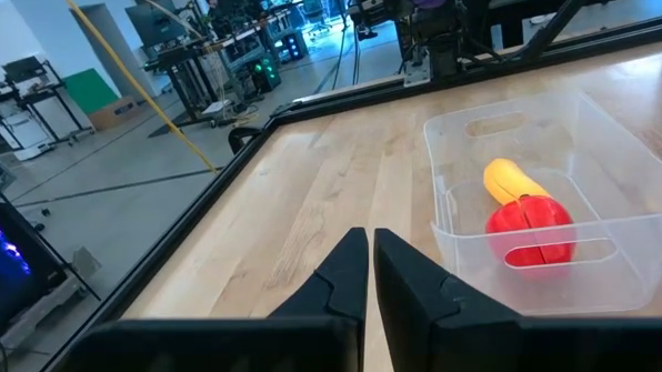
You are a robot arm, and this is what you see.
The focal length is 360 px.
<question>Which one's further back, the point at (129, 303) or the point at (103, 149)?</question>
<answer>The farther one is the point at (103, 149).</answer>
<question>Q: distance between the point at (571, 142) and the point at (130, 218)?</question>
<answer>2.8 meters or so.</answer>
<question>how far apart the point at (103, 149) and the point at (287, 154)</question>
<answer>About 4.9 meters.</answer>
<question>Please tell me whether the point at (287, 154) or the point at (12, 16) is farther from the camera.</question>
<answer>That's the point at (12, 16).</answer>
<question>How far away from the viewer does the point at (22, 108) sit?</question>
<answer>Around 4.6 meters.</answer>
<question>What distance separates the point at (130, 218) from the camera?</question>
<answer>Its depth is about 2.6 meters.</answer>
